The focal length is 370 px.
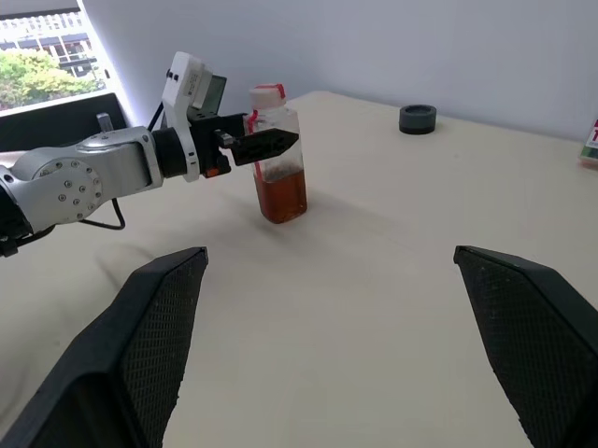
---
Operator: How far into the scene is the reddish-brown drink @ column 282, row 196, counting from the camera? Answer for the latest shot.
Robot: 16.8 inches.
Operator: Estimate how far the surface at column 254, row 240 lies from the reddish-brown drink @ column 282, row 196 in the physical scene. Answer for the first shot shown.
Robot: 2.4 inches.
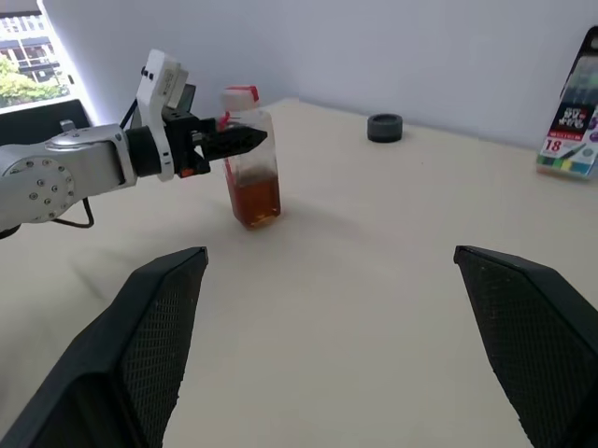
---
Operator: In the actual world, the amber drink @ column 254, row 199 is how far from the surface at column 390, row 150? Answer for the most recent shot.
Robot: 11.7 inches.
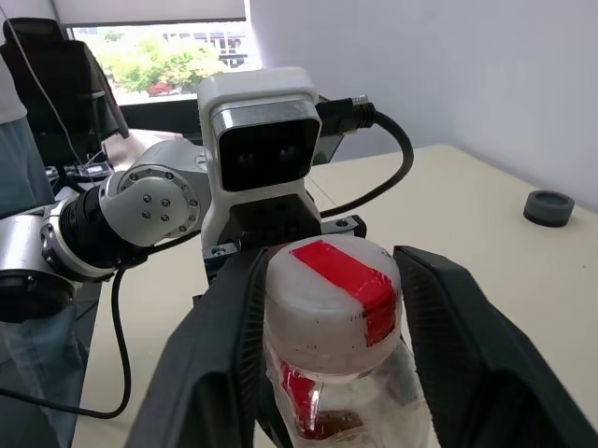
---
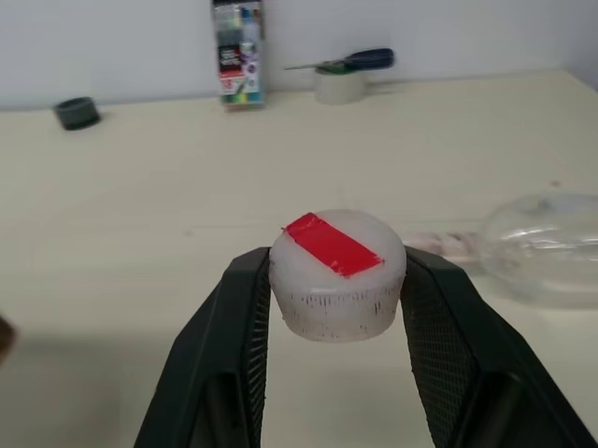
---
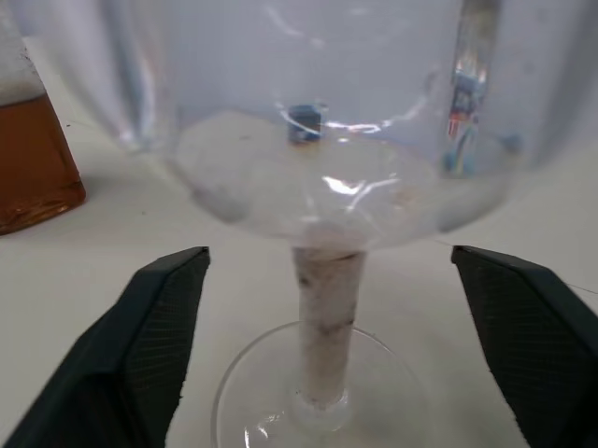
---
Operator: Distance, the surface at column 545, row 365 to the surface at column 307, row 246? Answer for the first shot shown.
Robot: 13.6 inches.
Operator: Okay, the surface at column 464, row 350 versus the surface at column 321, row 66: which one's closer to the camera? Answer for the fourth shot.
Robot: The surface at column 464, row 350.
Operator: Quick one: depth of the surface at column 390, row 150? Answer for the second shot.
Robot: 24.5 inches.
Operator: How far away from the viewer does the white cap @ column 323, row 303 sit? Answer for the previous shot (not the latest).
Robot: 3.2 inches.
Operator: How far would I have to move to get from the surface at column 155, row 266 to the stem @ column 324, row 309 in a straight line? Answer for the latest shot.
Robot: 1.5 inches.
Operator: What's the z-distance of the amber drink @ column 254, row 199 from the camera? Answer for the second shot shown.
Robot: 17.0 inches.
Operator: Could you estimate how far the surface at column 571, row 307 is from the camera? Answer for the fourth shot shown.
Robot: 9.6 inches.
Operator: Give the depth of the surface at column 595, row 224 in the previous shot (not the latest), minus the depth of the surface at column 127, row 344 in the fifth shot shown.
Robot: 6.5 inches.
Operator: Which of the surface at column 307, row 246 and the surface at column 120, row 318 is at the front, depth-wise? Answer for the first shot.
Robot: The surface at column 120, row 318.
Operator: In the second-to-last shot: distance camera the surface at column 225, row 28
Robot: 21.7 inches.
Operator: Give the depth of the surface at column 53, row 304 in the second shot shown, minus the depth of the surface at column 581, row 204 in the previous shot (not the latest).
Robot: 5.5 inches.
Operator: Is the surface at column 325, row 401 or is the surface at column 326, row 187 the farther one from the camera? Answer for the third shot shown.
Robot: The surface at column 326, row 187.
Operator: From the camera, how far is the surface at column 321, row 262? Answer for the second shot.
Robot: 15.5 inches.
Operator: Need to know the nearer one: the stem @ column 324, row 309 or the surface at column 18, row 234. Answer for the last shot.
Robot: The stem @ column 324, row 309.
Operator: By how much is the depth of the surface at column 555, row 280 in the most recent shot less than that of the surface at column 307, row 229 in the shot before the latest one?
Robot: 1.1 inches.
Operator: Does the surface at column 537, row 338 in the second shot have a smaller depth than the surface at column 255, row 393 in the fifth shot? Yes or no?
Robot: Yes.
